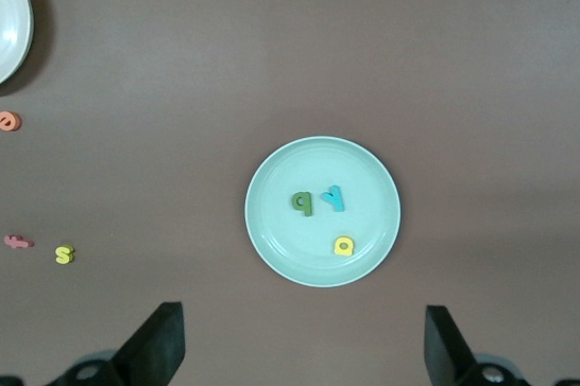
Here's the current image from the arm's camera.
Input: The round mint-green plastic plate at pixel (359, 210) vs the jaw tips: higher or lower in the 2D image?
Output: higher
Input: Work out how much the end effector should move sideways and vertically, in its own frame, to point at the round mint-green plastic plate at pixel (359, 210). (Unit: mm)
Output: right 46, down 44
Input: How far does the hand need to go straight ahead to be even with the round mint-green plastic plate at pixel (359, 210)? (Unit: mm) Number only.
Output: 377
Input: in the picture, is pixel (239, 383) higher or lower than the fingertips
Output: lower
